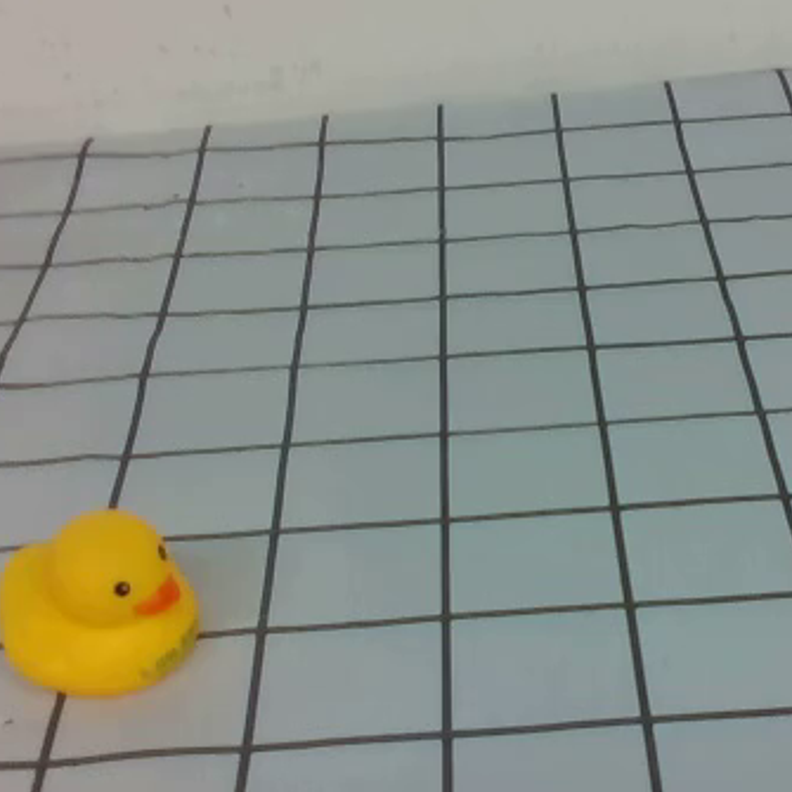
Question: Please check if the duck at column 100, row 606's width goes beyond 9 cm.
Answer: no

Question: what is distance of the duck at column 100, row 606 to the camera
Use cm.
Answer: roughly 31.8 cm

